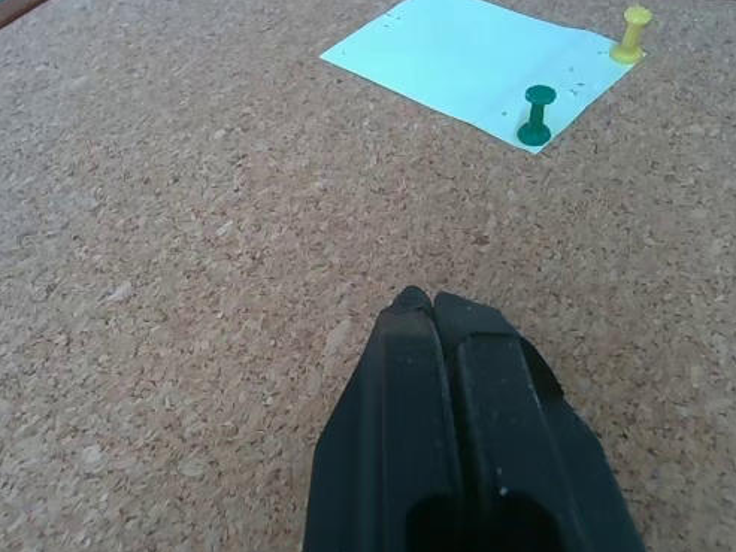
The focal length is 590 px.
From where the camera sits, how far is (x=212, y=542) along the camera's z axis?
8.7cm

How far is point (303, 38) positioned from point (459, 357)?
0.439 ft

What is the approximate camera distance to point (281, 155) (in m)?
0.142

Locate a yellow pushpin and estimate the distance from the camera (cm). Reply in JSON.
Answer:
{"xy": [632, 33], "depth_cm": 14.1}

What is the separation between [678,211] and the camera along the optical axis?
113 millimetres

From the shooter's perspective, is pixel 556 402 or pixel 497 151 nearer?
pixel 556 402

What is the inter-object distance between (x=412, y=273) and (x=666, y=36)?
10.2 centimetres

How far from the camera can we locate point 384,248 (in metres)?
0.119

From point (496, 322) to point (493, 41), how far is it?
0.106m

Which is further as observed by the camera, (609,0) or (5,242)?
(609,0)

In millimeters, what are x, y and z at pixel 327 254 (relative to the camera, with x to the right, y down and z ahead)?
(-8, -4, 120)

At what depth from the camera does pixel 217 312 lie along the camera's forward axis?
11.4 centimetres

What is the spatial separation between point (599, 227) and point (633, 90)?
4.7cm

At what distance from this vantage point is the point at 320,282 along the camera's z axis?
0.115 meters

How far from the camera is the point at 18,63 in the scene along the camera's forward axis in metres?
0.194

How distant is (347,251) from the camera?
0.119 meters

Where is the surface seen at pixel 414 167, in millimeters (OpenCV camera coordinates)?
(11, -25, 132)

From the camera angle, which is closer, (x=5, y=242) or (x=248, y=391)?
(x=248, y=391)

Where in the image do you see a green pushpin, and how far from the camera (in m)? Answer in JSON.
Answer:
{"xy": [538, 117], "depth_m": 0.128}
